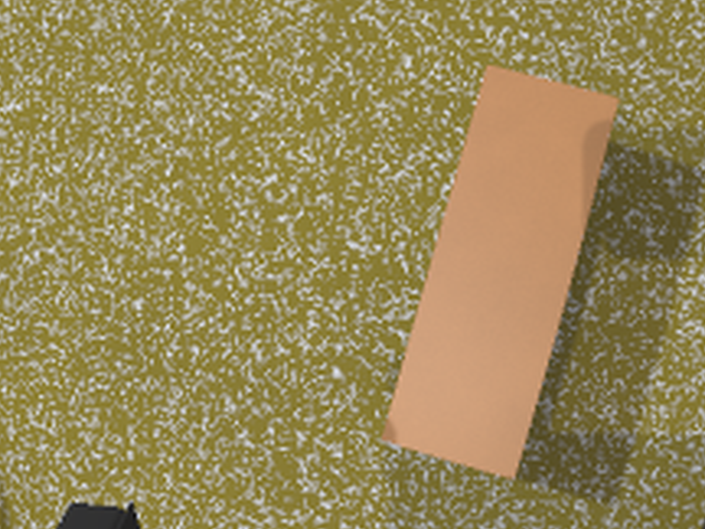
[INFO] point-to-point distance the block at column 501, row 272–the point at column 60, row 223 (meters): 0.166
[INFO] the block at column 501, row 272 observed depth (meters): 0.201
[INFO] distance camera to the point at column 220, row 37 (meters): 0.278
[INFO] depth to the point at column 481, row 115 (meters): 0.205
